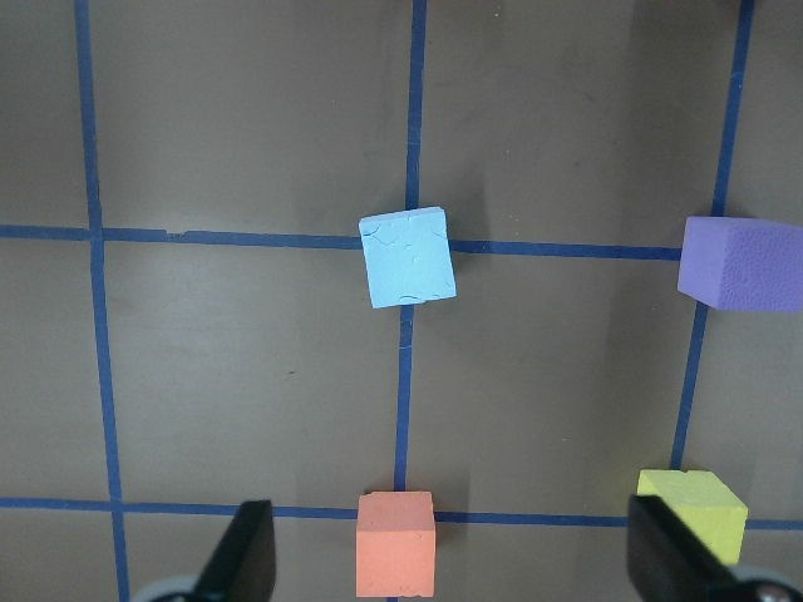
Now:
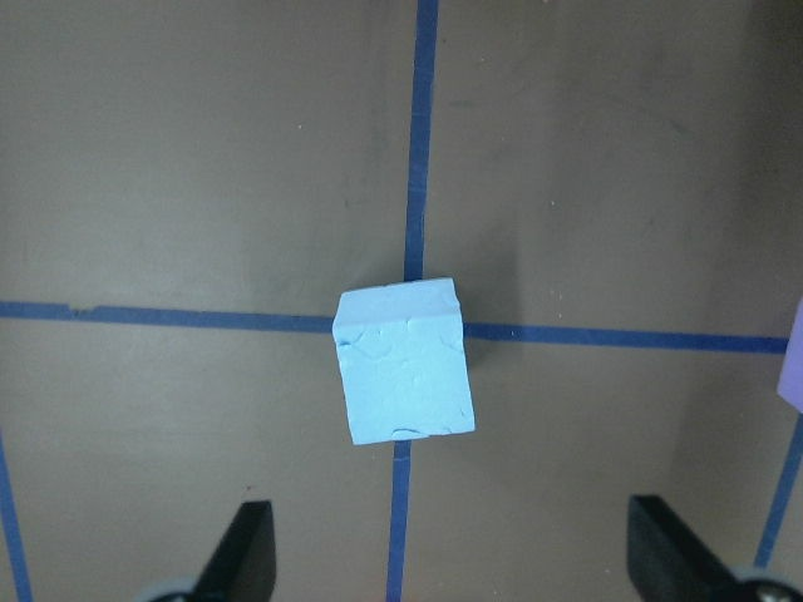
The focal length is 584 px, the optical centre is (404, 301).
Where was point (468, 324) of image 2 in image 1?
[452, 240]
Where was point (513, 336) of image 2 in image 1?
[484, 249]
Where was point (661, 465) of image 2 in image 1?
[598, 350]
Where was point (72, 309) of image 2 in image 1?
[168, 233]
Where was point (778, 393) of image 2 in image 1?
[679, 289]
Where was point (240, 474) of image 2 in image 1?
[285, 362]
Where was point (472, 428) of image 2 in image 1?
[454, 295]
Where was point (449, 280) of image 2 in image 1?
[437, 207]
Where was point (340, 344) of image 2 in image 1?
[364, 234]
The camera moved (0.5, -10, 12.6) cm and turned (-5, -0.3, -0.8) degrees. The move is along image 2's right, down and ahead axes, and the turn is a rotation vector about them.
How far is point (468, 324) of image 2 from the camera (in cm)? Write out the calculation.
Same point in image 1: (452, 240)
Lens distortion: small
Without the rotation = (452, 240) rotated by (5, 0.3, 0.8) degrees = (457, 189)
Shift in y = 189 - 324 = -135 px
Pixels from centre = 189 - 301 = -112 px
Depth = (focal length × move down - pixels from centre × move ahead) / shift = (584 × (-10) - (-112) × 12.6) / (-135) = (-5840 - (-1411.2)) / (-135) = -4428.8 / (-135) = 32.8 cm
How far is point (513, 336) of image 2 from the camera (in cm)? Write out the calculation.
Same point in image 1: (484, 249)
Lens distortion: small
Without the rotation = (484, 249) rotated by (5, 0.3, 0.8) degrees = (489, 198)
Shift in y = 198 - 336 = -138 px
Pixels from centre = 198 - 301 = -103 px
Depth = (focal length × move down - pixels from centre × move ahead) / shift = (584 × (-10) - (-103) × 12.6) / (-138) = (-5840 - (-1297.8)) / (-138) = -4542.2 / (-138) = 32.9 cm
